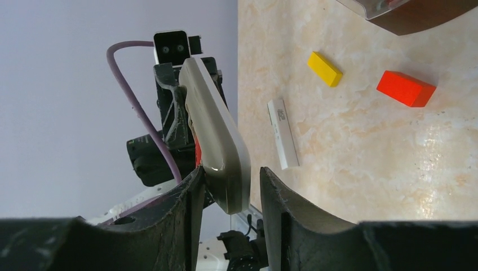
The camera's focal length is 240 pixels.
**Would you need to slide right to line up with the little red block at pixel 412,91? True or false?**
True

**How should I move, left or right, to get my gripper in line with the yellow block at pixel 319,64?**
Should be right.

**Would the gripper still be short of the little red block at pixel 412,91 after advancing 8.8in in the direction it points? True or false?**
False

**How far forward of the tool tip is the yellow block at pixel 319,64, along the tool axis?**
About 27.8cm, forward only.

